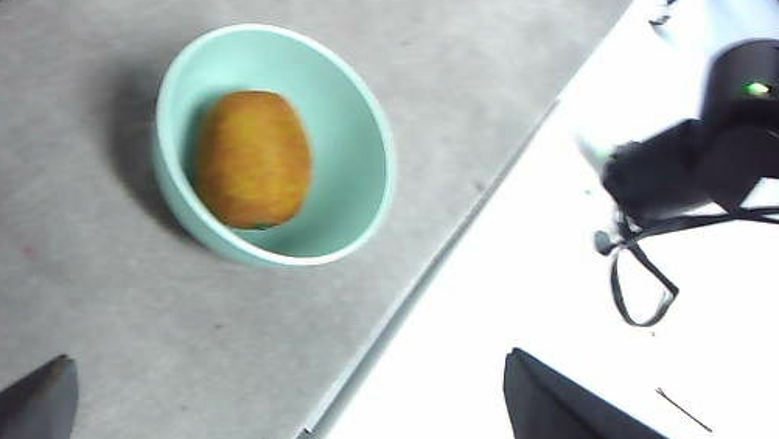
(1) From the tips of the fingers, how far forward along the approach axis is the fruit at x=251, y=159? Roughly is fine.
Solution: roughly 8 inches
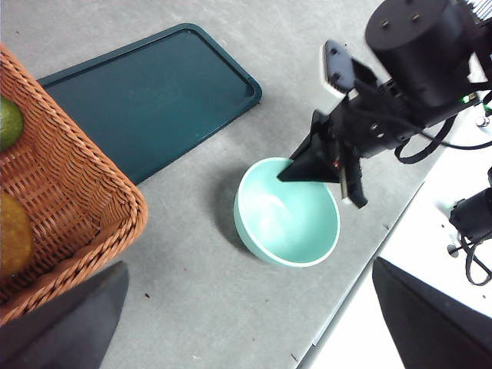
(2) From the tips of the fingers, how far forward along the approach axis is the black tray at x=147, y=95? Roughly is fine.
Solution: roughly 13 inches
